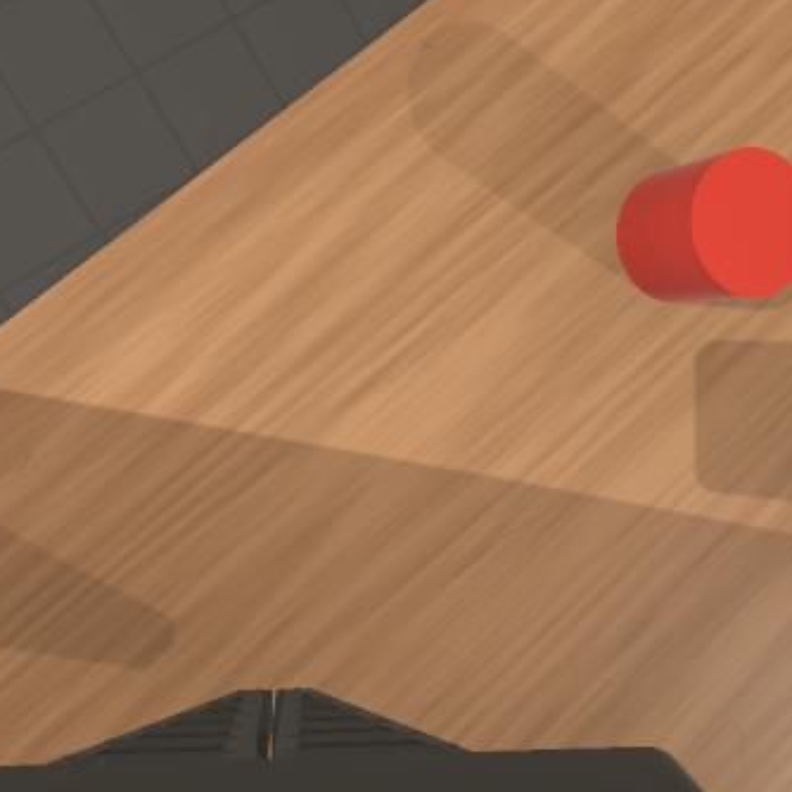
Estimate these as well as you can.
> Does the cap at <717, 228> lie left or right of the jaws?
Right
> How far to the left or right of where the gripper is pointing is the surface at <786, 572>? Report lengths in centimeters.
Right: 11.2 centimeters
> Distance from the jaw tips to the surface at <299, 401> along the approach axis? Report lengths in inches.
~0.4 inches
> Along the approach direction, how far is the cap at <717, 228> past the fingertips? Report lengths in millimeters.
~8 millimeters
